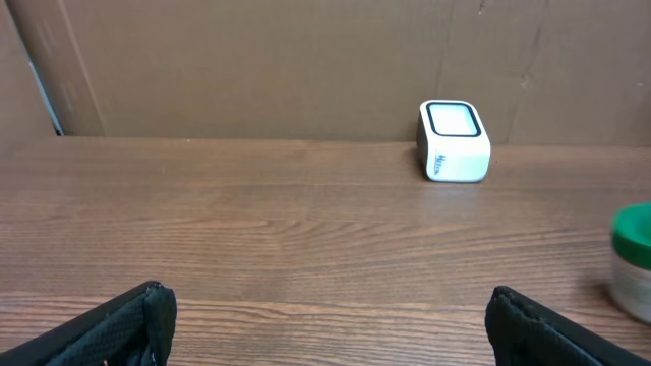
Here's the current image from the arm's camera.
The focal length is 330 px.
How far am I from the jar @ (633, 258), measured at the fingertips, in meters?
0.304
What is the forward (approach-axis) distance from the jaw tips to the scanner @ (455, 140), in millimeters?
382
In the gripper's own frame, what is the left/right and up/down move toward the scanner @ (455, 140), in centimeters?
18.4 to the right / 8.1 down
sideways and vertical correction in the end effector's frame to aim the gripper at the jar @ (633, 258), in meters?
0.250 to the right / 0.100 down
